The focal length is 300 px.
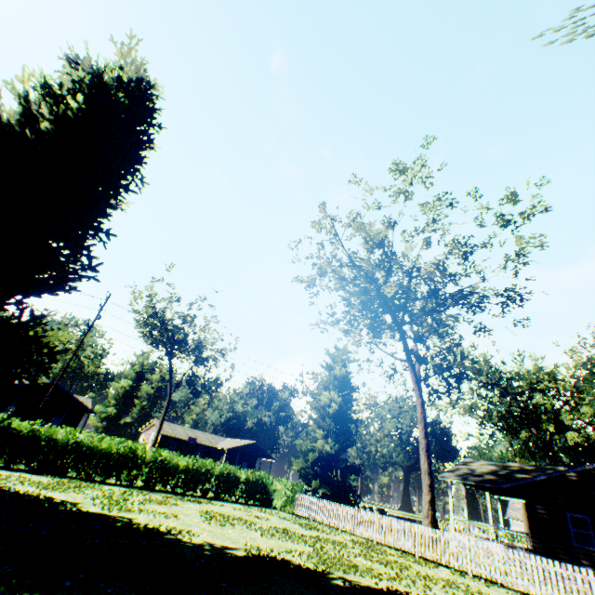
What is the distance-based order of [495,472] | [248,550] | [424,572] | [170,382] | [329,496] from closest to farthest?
[248,550] → [424,572] → [495,472] → [329,496] → [170,382]

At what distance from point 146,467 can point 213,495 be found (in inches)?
229

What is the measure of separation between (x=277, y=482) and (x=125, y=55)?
28.8m

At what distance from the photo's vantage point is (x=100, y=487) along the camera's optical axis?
14578 mm

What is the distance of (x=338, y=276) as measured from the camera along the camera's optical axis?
943 inches

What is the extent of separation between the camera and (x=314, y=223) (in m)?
25.2

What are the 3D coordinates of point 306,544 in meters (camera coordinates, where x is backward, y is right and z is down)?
(-12.33, 0.37, 10.23)

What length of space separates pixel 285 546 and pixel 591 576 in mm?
11118

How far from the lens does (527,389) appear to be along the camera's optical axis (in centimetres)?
3912

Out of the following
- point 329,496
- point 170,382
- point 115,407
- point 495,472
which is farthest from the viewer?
point 115,407

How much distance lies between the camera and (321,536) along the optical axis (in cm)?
1448

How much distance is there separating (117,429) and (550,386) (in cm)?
8492

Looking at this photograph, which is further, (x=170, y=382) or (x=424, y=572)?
(x=170, y=382)

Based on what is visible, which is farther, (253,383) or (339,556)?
(253,383)

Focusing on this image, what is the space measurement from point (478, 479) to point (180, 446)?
150 feet

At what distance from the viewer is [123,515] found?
1038 centimetres

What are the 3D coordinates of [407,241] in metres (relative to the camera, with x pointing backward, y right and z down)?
(-19.94, 7.38, -3.77)

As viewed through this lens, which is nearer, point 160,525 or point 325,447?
point 160,525

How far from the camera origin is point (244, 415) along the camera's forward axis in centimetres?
7438

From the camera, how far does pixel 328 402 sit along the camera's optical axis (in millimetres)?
30891

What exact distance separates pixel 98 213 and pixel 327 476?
88.5ft

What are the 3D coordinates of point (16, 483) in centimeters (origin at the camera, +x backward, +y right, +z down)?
(-1145, -1083, 718)

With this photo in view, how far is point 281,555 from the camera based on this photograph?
9.73m
